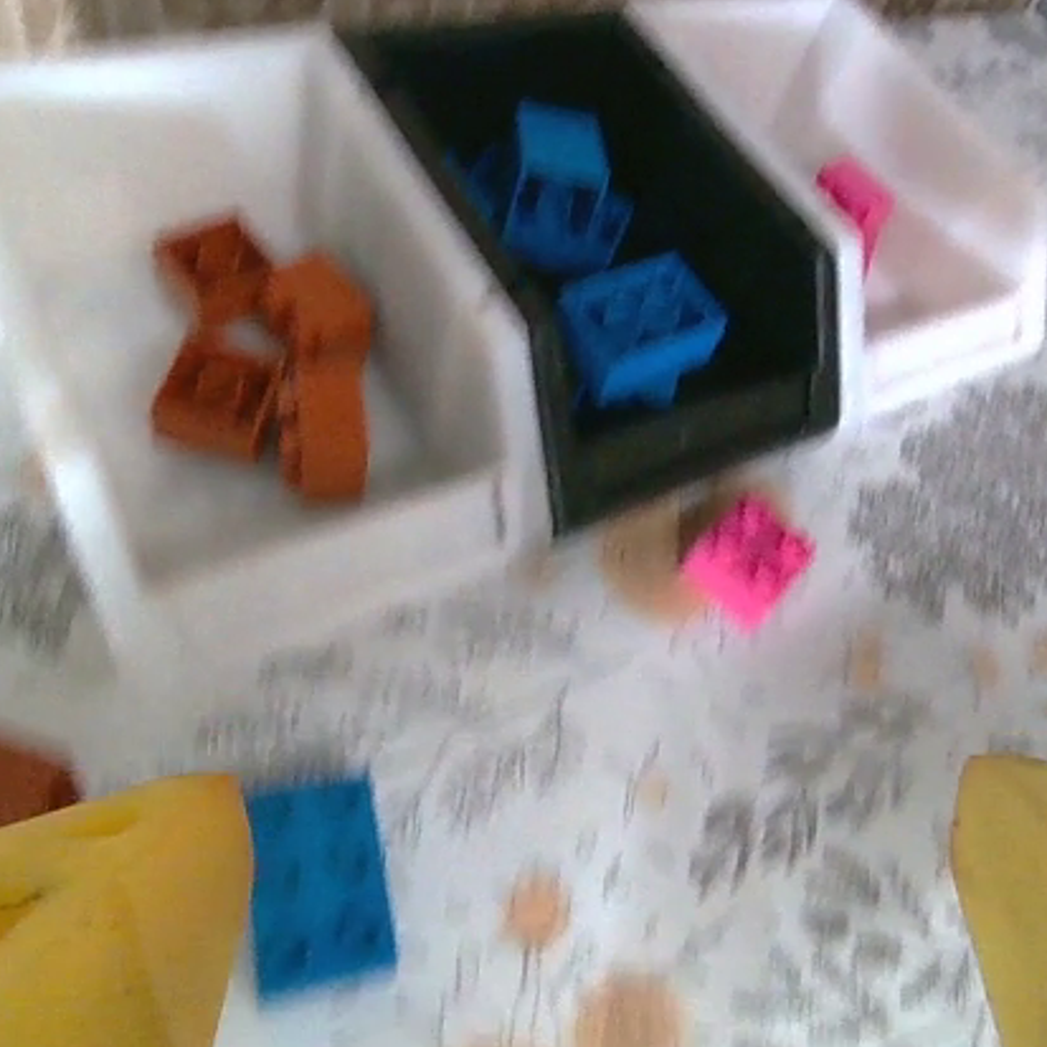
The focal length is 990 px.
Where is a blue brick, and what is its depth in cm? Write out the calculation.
Position in the image: (323, 908)
Edge pixels: (301, 787), (329, 983)
Apparent span = √((329 - 301)² + (983 - 787)²) = 198 px
True span ≈ 4.5 cm
Distance = focal length × true span / apparent span = 990 × 4.5 / 198 = 22.5 cm
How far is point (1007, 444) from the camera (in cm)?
41.4
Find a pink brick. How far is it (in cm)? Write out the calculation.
Position in the image: (744, 564)
Edge pixels: (712, 600), (782, 519)
Apparent span = √((782 - 712)² + (600 - 519)²) = 107 px
True span ≈ 3.6 cm
Distance = focal length × true span / apparent span = 990 × 3.6 / 107 = 33.3 cm
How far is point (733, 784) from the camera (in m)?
0.297
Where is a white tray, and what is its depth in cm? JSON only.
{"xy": [794, 69], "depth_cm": 45.6}
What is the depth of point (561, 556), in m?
0.327
